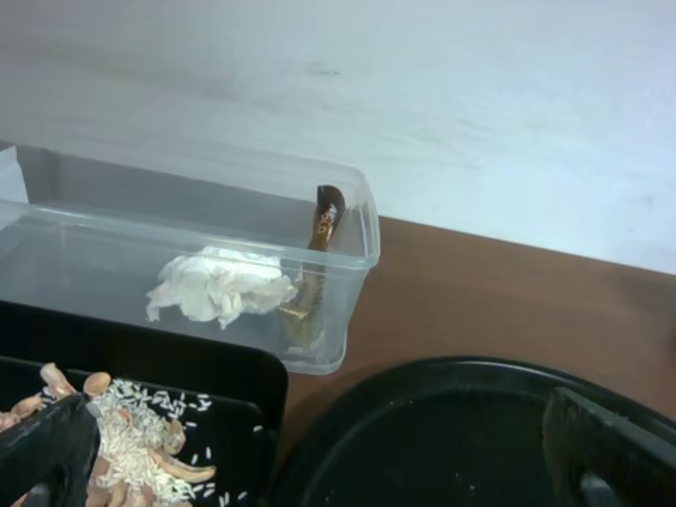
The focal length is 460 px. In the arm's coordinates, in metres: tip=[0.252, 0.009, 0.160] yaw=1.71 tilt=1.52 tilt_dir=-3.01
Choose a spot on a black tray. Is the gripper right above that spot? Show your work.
Black tray: pixel (7, 337)
Spot straight below the gripper: below the picture
Offset right in the picture ≈ -0.181 m
Offset up in the picture ≈ 0.164 m
Picture right, in the arm's axes = (cos(yaw), sin(yaw)) = (cos(1.71), sin(1.71)) = (-0.139, 0.990)
Picture up, in the arm's axes = (-sin(yaw), cos(yaw)) = (-0.990, -0.139)
Move = offset right * picture right + offset up * picture up = -0.181 * (-0.139, 0.990) + 0.164 * (-0.990, -0.139) = (-0.137, -0.202) m
Goal = tip + move = (0.252, 0.009) + (-0.137, -0.202) = (0.115, -0.193) m
Distance to move = sqrt((-0.137)^2 + (-0.202)^2) = 0.244 m
Lined up (within 0.02 m)? 0.244 >= 0.02, so no
